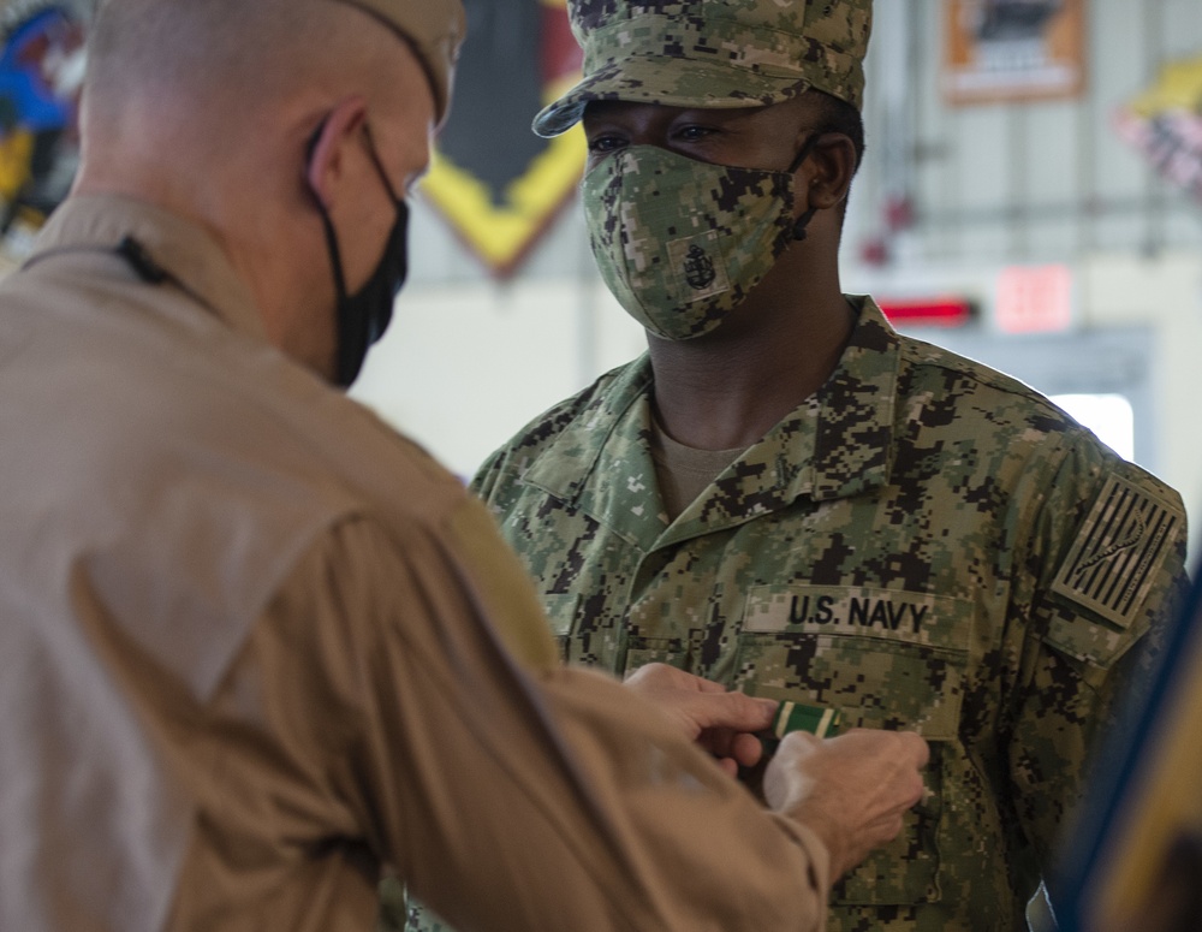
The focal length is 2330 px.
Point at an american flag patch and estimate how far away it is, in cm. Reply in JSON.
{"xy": [1118, 551], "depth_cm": 135.3}
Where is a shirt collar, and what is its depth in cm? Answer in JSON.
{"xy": [762, 474], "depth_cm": 143.6}
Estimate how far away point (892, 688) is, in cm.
136.7
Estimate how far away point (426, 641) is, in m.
1.018
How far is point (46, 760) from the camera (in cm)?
99.0
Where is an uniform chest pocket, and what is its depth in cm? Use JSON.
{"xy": [869, 692], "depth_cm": 137.0}
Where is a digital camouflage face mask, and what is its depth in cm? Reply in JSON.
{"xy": [684, 233], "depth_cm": 145.3}
